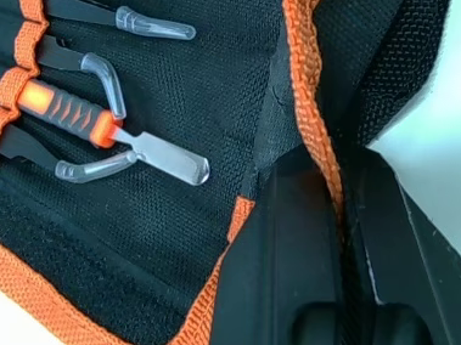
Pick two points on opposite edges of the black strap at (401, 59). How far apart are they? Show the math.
Physical size ≈ 1.1 cm
Edges: (380, 48), (429, 74)
Size in pixels = √((429 - 380)² + (74 - 48)²) = 55 px
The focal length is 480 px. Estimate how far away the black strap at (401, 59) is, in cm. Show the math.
Distance from the camera = focal length × physical size / size in pixels = 480 × 1.1 / 55 = 9.6 cm
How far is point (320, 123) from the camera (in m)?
0.08
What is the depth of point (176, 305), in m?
0.11
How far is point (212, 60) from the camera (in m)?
0.12
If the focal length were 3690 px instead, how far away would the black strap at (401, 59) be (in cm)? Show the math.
Distance from the camera = focal length × physical size / size in pixels = 3690 × 1.1 / 55 = 73.8 cm
